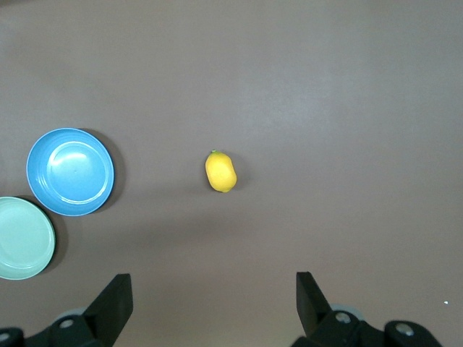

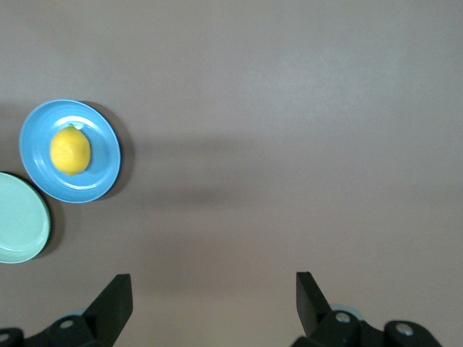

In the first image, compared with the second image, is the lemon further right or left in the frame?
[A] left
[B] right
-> B
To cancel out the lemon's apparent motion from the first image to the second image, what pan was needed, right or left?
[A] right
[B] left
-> B
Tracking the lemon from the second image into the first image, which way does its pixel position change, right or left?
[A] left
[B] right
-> B
